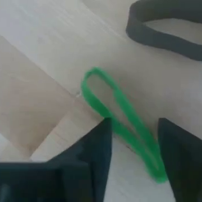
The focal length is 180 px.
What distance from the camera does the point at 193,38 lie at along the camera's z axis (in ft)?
0.315

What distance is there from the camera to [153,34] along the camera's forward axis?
0.290 feet

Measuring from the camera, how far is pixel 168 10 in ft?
0.306

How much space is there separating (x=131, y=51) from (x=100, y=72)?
2.0cm

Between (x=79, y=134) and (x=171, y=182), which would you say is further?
(x=79, y=134)

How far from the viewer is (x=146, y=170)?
4.11 inches

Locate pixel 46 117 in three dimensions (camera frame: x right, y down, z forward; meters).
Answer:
(-0.031, 0.009, 0.108)

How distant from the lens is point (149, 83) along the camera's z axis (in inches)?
3.96

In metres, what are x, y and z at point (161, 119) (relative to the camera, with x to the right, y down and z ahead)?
(0.034, 0.010, 0.100)

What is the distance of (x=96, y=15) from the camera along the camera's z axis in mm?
100

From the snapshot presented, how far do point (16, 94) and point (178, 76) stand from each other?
93 millimetres

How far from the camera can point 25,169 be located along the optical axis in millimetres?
36

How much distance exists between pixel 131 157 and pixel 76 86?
0.052 meters

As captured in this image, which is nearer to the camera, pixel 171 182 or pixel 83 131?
pixel 171 182

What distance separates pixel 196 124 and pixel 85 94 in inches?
2.58

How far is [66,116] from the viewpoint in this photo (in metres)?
0.107
